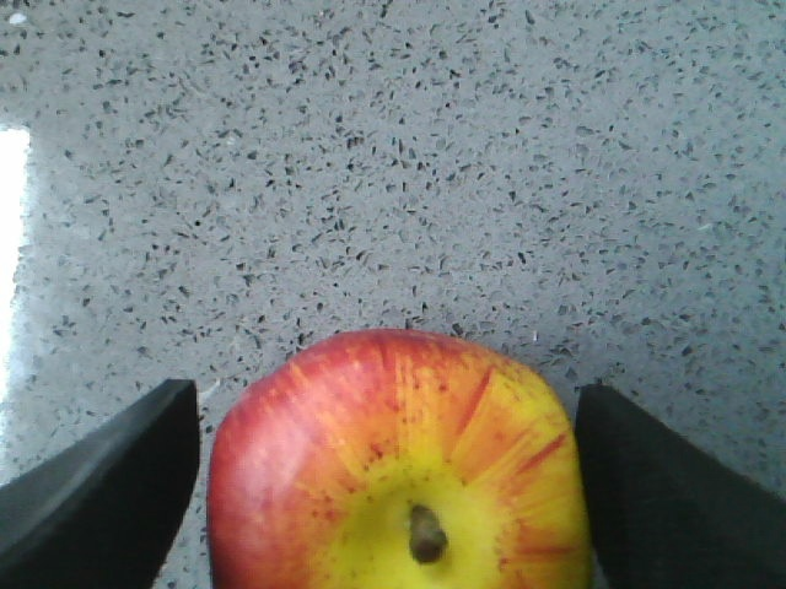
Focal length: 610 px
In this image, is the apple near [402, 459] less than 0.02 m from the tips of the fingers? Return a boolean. false
